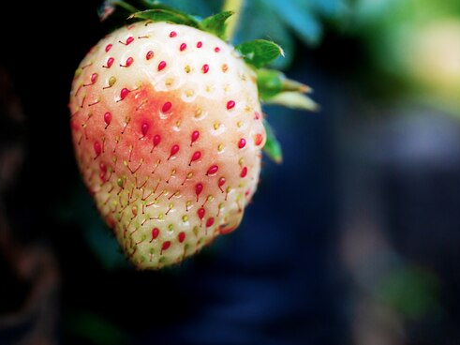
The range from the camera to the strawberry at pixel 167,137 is 13.5 cm.
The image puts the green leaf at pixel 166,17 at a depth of 14.2 cm.
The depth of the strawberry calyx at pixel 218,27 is 14.2 cm.
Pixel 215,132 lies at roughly 13.7 cm from the camera.
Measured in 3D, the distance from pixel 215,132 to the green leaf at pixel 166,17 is 1.9 cm.
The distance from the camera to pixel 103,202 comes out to 14.6 cm.
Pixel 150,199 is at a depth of 13.8 cm.
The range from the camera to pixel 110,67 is 13.7 cm.
